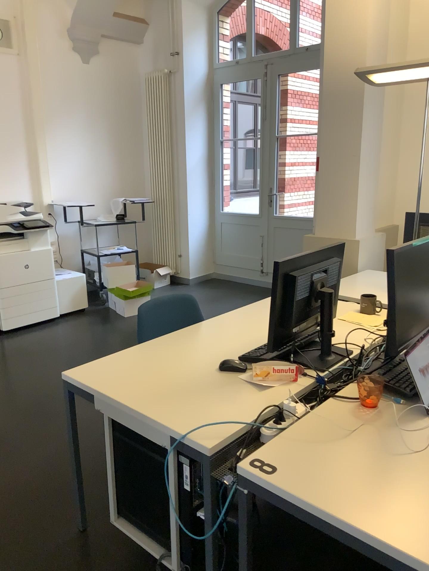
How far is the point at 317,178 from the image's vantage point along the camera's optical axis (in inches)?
147

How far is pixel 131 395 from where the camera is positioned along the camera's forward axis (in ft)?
5.54

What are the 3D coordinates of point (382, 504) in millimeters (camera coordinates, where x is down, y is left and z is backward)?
(533, -398, -1126)

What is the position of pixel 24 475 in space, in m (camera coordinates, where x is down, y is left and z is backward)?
(0.99, 0.95, -2.39)

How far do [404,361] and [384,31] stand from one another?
2.75 m

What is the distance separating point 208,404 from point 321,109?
8.92 ft

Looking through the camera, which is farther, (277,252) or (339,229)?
(277,252)

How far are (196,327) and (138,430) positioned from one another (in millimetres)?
820

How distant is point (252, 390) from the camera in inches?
67.4

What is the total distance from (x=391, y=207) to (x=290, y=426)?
3.31m

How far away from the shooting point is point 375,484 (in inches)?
47.0

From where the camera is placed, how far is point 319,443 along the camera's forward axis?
137 centimetres

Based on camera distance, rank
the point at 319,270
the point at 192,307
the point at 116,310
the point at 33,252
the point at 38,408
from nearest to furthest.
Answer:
1. the point at 319,270
2. the point at 192,307
3. the point at 38,408
4. the point at 33,252
5. the point at 116,310

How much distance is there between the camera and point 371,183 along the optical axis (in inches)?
138

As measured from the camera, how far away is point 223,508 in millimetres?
1348

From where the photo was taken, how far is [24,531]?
2.04m

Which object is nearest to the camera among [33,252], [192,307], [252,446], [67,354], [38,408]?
[252,446]

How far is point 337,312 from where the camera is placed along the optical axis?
2.56 meters

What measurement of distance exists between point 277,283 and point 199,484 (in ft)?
2.46

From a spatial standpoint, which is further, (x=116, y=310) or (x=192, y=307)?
(x=116, y=310)

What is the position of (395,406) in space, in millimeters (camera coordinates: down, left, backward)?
(400, -573, -1499)

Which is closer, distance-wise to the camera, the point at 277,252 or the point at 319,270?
the point at 319,270

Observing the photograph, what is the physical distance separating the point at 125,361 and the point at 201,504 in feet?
2.17
